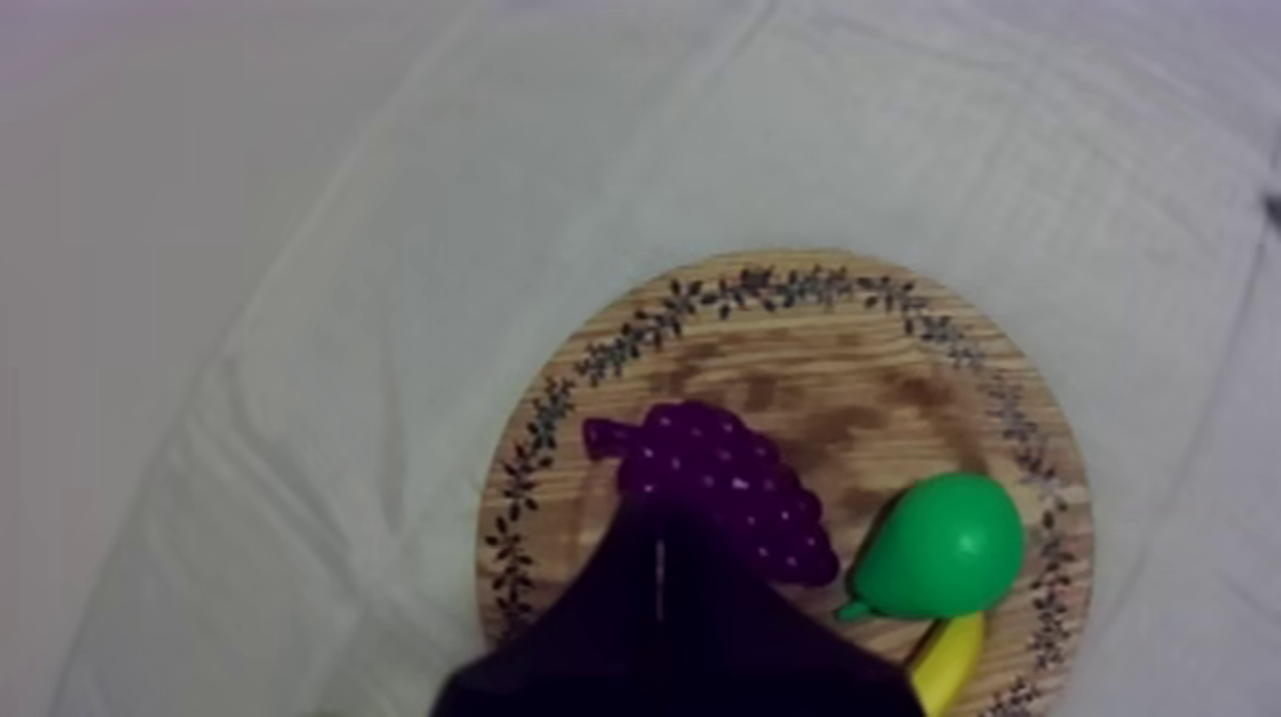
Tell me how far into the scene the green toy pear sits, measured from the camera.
29.1 centimeters
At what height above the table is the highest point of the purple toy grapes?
5.2 centimeters
